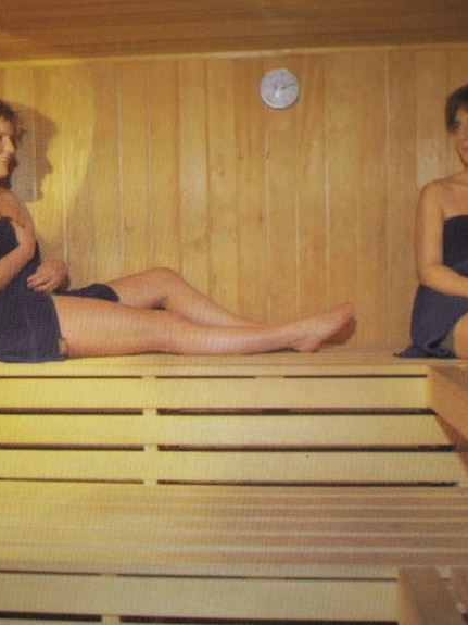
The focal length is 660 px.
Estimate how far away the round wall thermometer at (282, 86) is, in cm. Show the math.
Endpoints: (279, 67), (279, 109)
True size ~ 16.3 cm
Size in pixels = 109 - 67 = 42 px
Depth = focal length * true size / size in pixels = 660 * 16.3 / 42 = 256.1 cm
